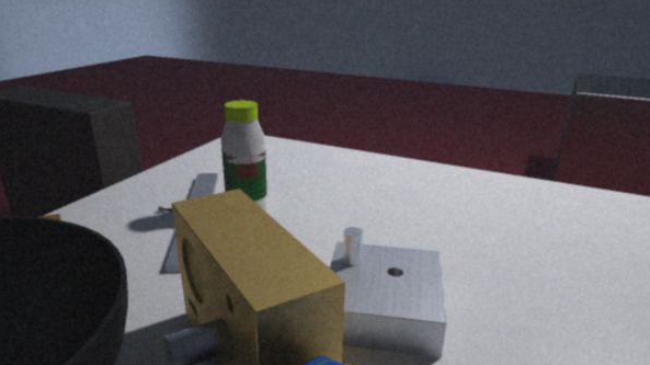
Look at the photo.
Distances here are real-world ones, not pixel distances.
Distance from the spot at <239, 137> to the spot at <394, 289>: 21 centimeters
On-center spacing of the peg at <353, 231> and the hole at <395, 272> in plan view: 3 centimeters
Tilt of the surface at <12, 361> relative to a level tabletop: 48°
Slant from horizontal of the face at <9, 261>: 72°
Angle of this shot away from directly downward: 68°
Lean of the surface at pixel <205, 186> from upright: 90°
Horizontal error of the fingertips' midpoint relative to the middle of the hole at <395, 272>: 19 centimeters
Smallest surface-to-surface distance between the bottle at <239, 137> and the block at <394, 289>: 13 centimeters
